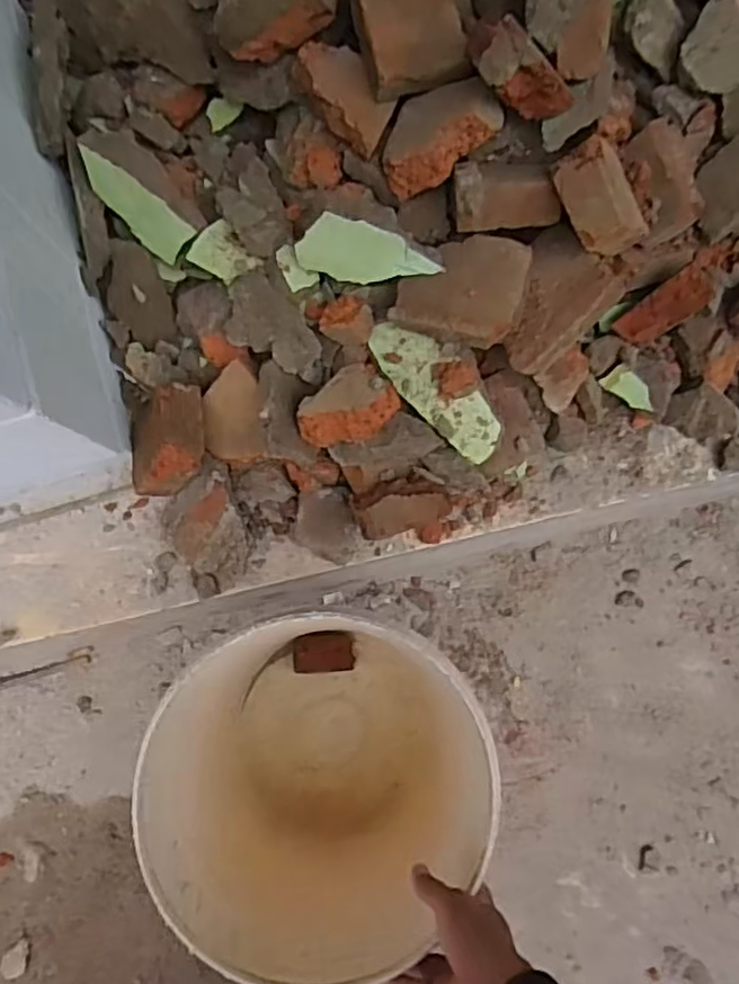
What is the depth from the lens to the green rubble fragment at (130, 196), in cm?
78.5
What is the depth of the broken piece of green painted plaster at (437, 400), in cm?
76.6
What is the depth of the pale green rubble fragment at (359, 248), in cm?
72.6
